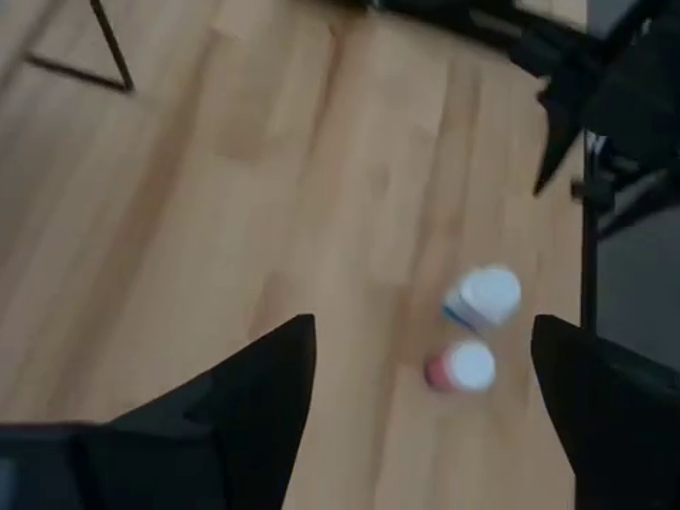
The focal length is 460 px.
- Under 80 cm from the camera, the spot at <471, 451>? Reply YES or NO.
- YES
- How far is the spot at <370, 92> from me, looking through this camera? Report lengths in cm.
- 54.2 cm
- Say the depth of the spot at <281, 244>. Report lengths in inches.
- 18.2 in
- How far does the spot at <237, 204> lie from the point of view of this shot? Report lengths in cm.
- 46.9 cm
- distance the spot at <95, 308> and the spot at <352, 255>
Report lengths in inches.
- 9.2 in
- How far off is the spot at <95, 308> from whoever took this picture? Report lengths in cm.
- 41.7 cm
